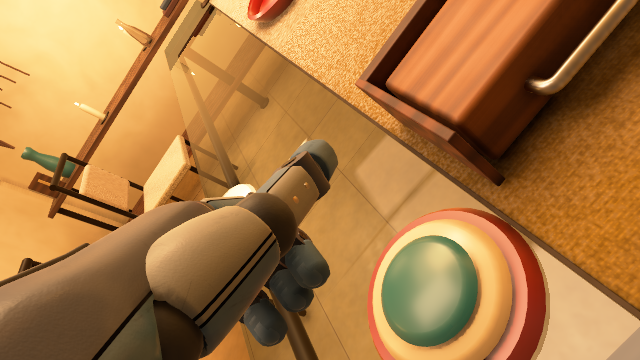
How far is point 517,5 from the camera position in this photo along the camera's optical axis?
1.324ft

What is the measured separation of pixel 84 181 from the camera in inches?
88.16

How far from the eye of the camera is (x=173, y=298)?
75 mm

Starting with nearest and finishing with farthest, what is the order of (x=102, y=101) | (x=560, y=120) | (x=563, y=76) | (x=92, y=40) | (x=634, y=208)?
(x=634, y=208) → (x=563, y=76) → (x=560, y=120) → (x=92, y=40) → (x=102, y=101)

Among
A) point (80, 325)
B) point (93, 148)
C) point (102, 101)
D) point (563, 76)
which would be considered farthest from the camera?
point (102, 101)

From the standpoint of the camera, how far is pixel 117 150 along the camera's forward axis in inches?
142.45

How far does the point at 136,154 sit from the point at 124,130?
0.823ft

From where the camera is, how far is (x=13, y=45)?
9.792 feet

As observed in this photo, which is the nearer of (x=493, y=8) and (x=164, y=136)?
(x=493, y=8)

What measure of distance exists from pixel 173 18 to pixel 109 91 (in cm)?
130.0

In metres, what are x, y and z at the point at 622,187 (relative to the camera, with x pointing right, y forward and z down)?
(0.263, 0.348, 0.007)

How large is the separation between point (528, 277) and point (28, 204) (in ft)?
13.047

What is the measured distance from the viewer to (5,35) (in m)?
2.940

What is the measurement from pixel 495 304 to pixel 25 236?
3605 mm

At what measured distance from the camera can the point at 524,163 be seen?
424 mm

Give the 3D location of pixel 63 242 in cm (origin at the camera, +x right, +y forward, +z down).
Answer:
(-207.7, 323.9, 50.6)

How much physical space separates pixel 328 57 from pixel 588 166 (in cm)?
58.6

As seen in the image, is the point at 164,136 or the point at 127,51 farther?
the point at 164,136

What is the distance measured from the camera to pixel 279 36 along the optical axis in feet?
3.680

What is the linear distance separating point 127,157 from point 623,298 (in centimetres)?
393.1

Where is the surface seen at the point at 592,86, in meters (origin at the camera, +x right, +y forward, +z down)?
(0.277, 0.406, -0.095)

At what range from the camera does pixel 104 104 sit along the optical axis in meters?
3.402

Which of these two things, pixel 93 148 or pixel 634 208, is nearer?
pixel 634 208
